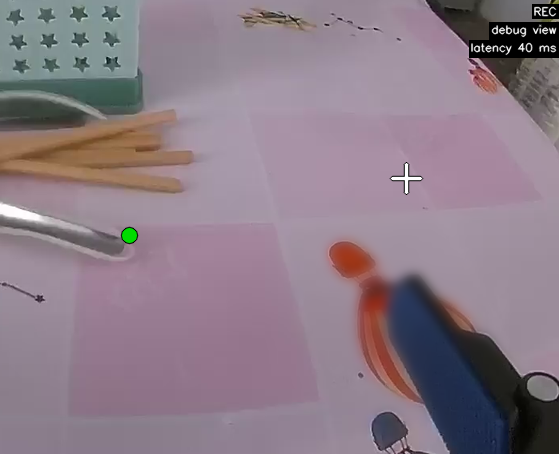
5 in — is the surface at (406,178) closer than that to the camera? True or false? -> false
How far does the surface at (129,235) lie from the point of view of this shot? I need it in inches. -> approximately 8.7 in
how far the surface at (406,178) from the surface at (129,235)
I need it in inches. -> approximately 6.5 in
